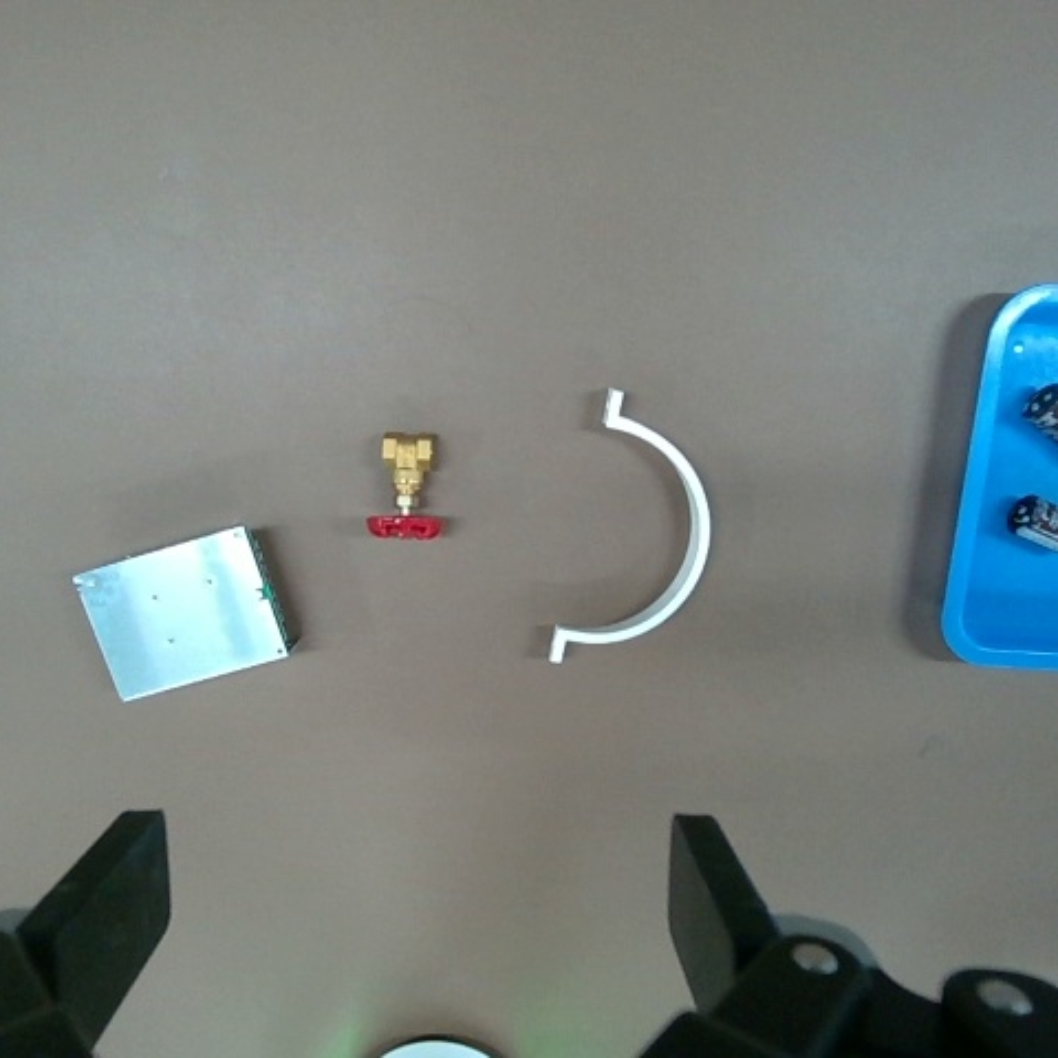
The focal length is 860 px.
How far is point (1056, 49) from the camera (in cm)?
55.6
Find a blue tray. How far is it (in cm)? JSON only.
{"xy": [1026, 607], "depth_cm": 62.3}
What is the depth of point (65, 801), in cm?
67.0
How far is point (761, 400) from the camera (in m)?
0.602
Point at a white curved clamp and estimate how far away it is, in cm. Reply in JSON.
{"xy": [633, 627], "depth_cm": 61.0}
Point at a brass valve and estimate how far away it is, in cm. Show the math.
Pixel: (408, 452)
Endpoints: (403, 514), (409, 435)
Size in the image = sqrt((409 - 403)^2 + (514 - 435)^2) = 79 px
Actual size ≈ 5.5 cm
Distance = focal length * actual size / size in the image = 860 * 5.5 / 79 = 59.9 cm
